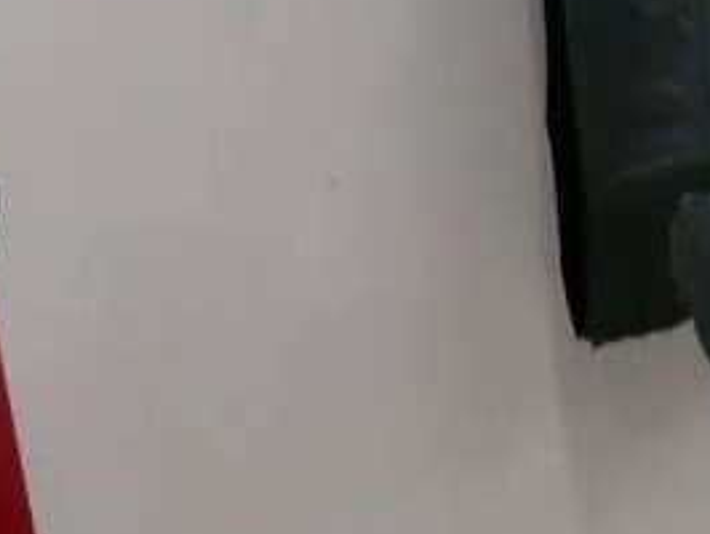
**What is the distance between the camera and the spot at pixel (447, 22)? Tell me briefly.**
621 mm, roughly.

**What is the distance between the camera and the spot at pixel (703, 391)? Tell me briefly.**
688 mm, roughly.

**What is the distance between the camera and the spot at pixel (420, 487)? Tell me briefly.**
694 mm, roughly.

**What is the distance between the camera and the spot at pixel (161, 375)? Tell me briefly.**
663 mm, roughly.

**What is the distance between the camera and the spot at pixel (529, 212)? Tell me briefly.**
653 mm, roughly.

